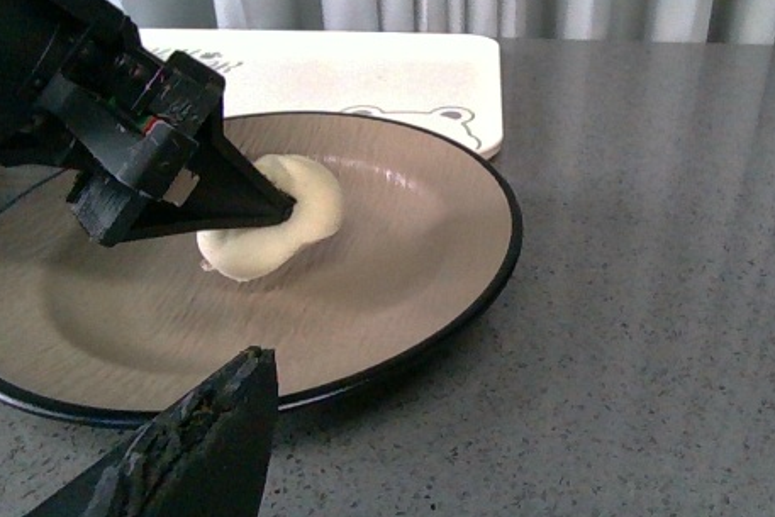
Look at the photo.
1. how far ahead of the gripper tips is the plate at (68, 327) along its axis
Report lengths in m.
around 0.115 m
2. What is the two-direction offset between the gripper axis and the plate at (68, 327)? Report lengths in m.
left: 0.159 m; down: 0.087 m
